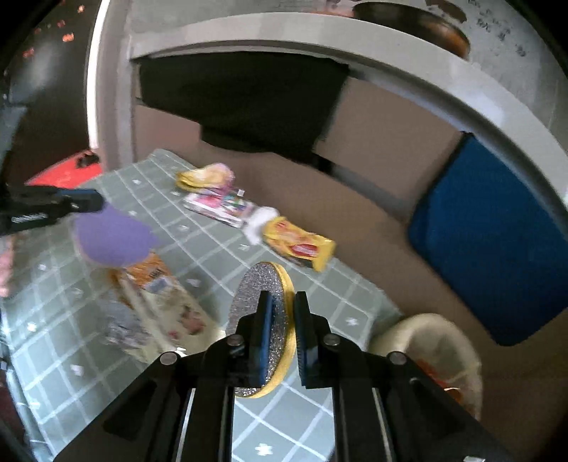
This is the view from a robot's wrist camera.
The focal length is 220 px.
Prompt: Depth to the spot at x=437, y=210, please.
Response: Roughly 23 cm.

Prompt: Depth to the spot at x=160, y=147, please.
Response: Roughly 55 cm.

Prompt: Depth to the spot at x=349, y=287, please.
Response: Roughly 33 cm.

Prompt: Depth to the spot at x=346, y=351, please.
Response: Roughly 7 cm.

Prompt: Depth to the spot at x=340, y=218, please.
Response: Roughly 34 cm.

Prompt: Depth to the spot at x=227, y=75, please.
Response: Roughly 30 cm.

